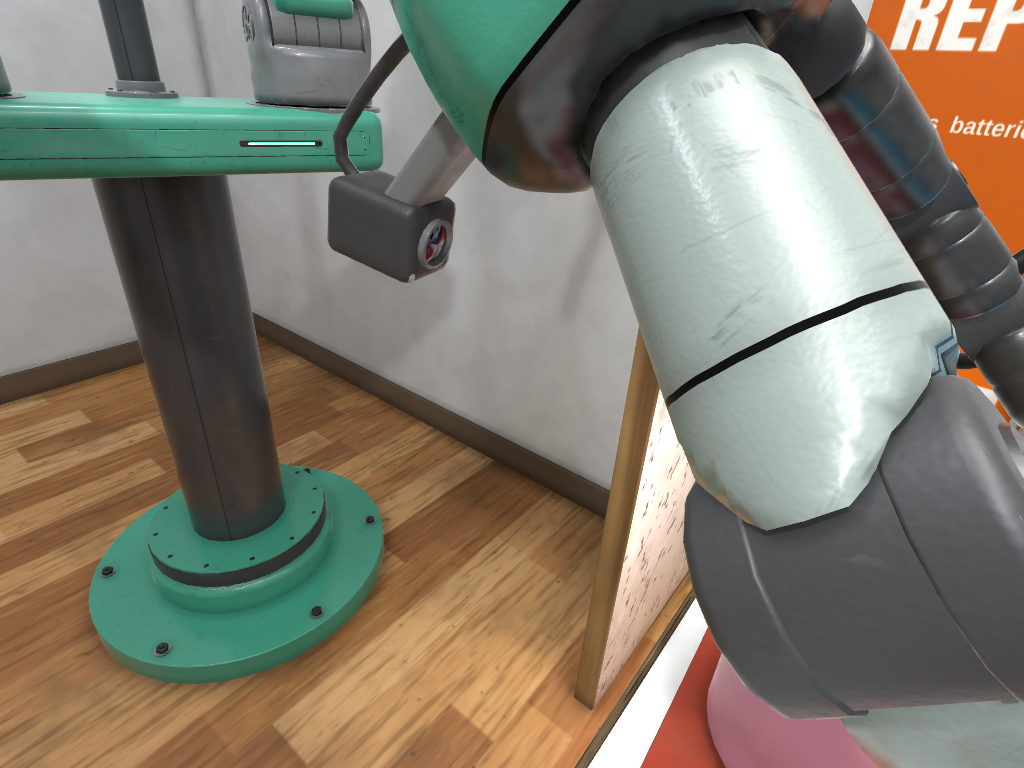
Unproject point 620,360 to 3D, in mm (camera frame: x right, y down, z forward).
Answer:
(227, -49, 1168)

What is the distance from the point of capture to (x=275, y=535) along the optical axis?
1046 millimetres

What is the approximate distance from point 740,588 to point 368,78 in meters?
0.118

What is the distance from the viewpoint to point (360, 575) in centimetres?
109.3

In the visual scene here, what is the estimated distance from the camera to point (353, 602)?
1.055 meters

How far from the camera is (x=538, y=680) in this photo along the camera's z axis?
97.0 centimetres

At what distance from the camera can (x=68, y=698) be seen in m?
0.899

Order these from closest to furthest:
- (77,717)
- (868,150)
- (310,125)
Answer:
1. (868,150)
2. (310,125)
3. (77,717)

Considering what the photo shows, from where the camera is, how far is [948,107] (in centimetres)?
71.8

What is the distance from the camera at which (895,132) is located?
0.106 metres

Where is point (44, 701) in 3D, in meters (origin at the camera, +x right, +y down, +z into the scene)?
(-0.748, 0.508, 0.893)

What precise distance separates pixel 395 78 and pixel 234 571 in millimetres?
1098

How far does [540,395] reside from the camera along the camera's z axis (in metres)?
1.346

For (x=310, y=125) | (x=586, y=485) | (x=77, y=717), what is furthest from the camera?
(x=586, y=485)

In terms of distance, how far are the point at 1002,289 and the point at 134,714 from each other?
1.171m

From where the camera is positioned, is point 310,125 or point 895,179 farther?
point 310,125

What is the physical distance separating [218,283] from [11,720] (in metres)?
0.753

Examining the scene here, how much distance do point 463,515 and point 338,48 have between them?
96.1cm

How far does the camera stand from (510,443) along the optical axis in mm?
1457

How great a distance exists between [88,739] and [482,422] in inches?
38.42

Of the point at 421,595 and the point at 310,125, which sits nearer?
the point at 310,125

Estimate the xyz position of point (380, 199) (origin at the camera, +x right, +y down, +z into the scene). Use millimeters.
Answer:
(-28, -40, 120)

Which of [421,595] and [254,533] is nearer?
[254,533]
